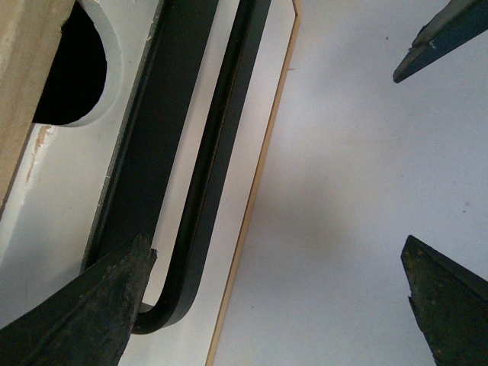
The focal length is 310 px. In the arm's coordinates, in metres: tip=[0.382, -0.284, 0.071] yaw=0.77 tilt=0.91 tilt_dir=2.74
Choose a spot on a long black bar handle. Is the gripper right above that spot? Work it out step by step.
Long black bar handle: pixel (204, 175)
Going straight down, the gripper lands at: (339, 268)
Offset right in the picture ≈ -0.018 m
Offset up in the picture ≈ 0.024 m
Picture right, in the arm's axes = (cos(yaw), sin(yaw)) = (cos(0.77), sin(0.77)) = (0.718, 0.696)
Picture up, in the arm's axes = (-sin(yaw), cos(yaw)) = (-0.696, 0.718)
Move = offset right * picture right + offset up * picture up = -0.018 * (0.718, 0.696) + 0.024 * (-0.696, 0.718) = (-0.030, 0.005) m
Target = tip + move = (0.382, -0.284) + (-0.030, 0.005) = (0.352, -0.279) m
Length of the move = sqrt((-0.030)^2 + 0.005^2) = 0.030 m
Lined up (within 0.02 m)? 0.030 >= 0.02, so no
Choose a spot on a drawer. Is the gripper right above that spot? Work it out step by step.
Drawer: pixel (245, 146)
Going straight down, the gripper lands at: (339, 268)
Offset right in the picture ≈ -0.057 m
Offset up in the picture ≈ 0.091 m
Picture right, in the arm's axes = (cos(yaw), sin(yaw)) = (cos(0.77), sin(0.77)) = (0.718, 0.696)
Picture up, in the arm's axes = (-sin(yaw), cos(yaw)) = (-0.696, 0.718)
Move = offset right * picture right + offset up * picture up = -0.057 * (0.718, 0.696) + 0.091 * (-0.696, 0.718) = (-0.104, 0.026) m
Target = tip + move = (0.382, -0.284) + (-0.104, 0.026) = (0.278, -0.258) m
Length of the move = sqrt((-0.104)^2 + 0.026^2) = 0.107 m
Lined up (within 0.02 m)? 0.107 >= 0.02, so no
